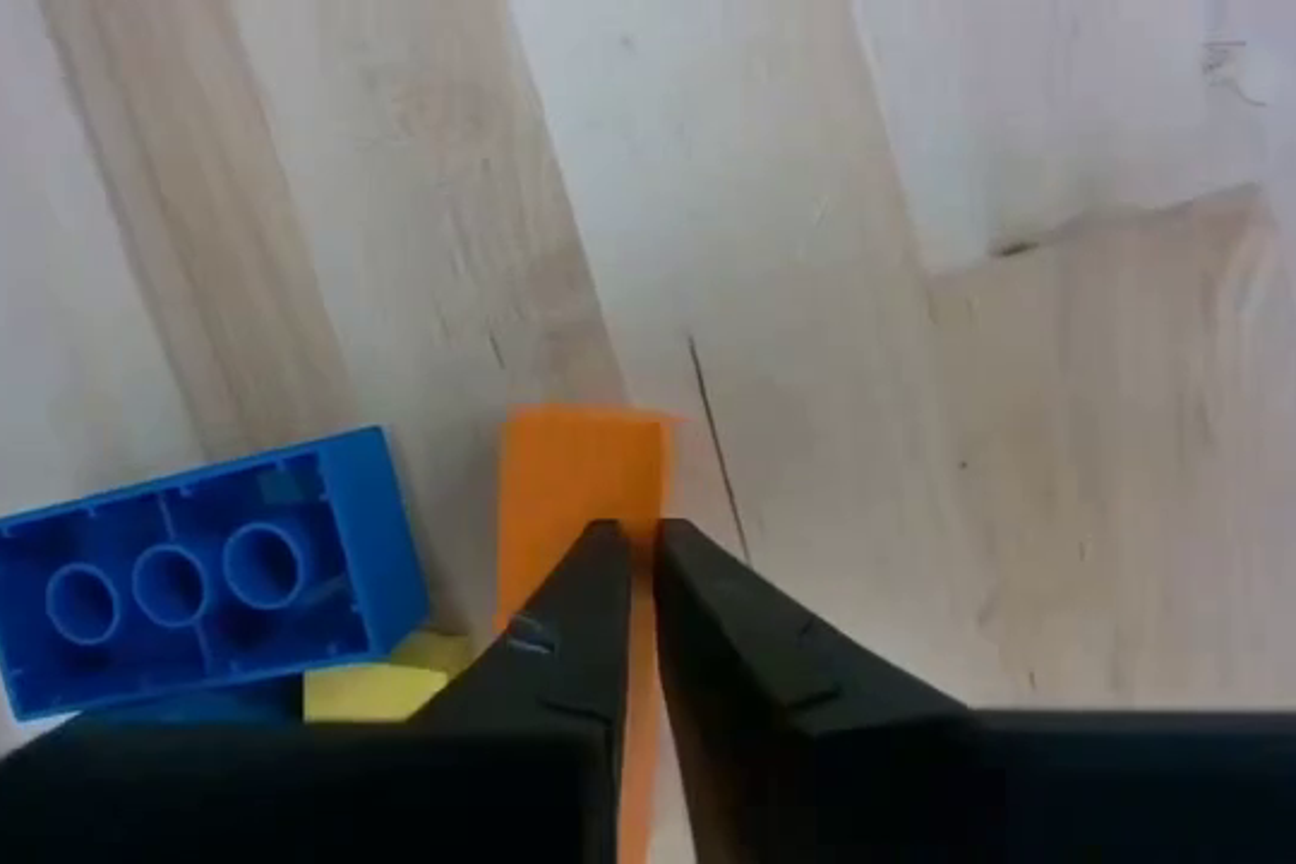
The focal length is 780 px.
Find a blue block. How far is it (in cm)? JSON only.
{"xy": [229, 574], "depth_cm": 10.9}
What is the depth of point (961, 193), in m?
0.108
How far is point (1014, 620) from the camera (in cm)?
11.3
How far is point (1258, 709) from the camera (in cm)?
10.8
